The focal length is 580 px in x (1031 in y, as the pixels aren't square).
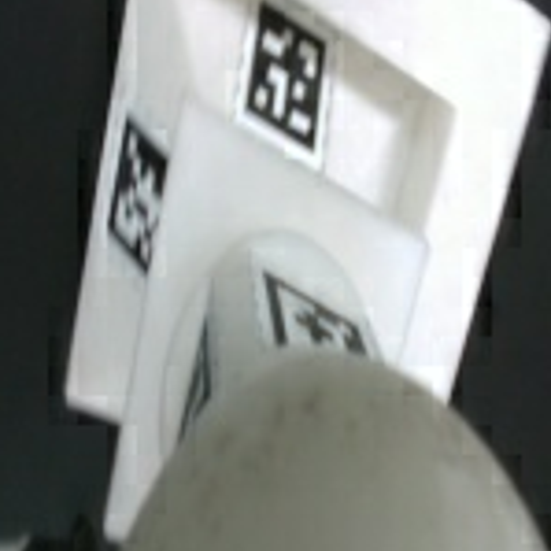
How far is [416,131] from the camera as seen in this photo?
0.571 feet

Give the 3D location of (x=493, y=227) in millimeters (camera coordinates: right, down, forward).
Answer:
(62, -8, 166)

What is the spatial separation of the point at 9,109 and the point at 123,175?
0.04 m

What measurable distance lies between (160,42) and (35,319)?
6.6cm

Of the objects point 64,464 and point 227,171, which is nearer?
point 227,171

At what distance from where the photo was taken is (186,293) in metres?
0.12

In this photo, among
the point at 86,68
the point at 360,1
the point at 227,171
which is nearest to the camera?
the point at 227,171

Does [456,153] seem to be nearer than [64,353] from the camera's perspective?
Yes

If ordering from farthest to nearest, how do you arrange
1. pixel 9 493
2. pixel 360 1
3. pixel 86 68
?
pixel 9 493 > pixel 86 68 > pixel 360 1

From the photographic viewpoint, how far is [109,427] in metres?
0.19

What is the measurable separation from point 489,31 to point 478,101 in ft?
0.04

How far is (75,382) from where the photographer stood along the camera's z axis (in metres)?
0.18

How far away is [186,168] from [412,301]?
0.05m

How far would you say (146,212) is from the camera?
0.16m

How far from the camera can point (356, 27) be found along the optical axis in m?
0.15

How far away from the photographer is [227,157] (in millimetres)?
119

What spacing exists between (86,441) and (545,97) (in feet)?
0.54

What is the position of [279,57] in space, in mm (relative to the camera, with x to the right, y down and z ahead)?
(1, -34, 163)

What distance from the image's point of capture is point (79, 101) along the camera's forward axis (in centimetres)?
17.2

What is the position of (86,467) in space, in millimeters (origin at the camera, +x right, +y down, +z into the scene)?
(-63, 36, 196)

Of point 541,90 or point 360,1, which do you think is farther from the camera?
point 541,90

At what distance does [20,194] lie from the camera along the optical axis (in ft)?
0.58

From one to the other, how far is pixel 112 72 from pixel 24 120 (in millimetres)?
27
